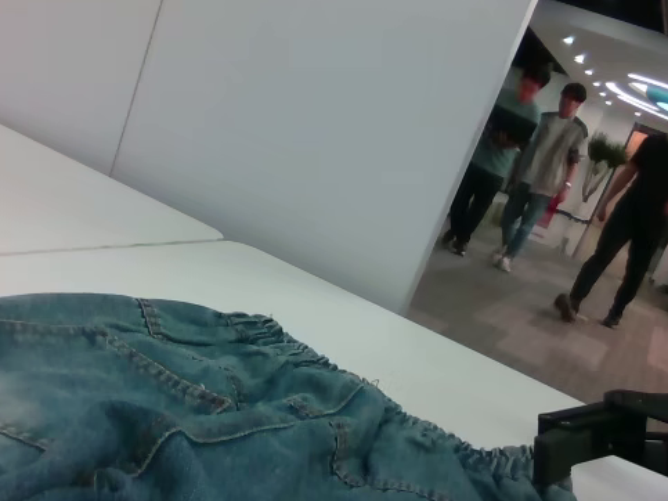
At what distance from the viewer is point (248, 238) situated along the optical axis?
0.92 m

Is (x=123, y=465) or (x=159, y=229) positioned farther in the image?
(x=159, y=229)

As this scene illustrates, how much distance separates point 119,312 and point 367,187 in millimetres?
405

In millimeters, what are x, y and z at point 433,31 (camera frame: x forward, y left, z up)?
(841, -96, 213)

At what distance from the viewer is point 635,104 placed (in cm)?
555.7

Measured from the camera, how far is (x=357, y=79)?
34.19 inches

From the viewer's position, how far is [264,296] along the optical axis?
0.72 metres

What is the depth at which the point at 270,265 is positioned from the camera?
32.73 inches

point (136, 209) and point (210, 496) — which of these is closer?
point (210, 496)

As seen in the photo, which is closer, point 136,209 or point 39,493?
point 39,493

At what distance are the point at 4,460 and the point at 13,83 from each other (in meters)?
0.77

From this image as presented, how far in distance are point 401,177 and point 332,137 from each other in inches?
3.33

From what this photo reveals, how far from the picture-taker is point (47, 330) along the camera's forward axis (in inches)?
18.20

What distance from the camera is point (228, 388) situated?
1.537 ft

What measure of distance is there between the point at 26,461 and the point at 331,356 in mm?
316

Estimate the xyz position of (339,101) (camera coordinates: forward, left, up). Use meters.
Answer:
(0.876, -0.005, 0.153)

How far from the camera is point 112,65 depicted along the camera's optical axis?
0.96 m

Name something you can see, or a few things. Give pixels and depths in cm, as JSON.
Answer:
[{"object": "waist", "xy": [433, 435], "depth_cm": 50.8}]
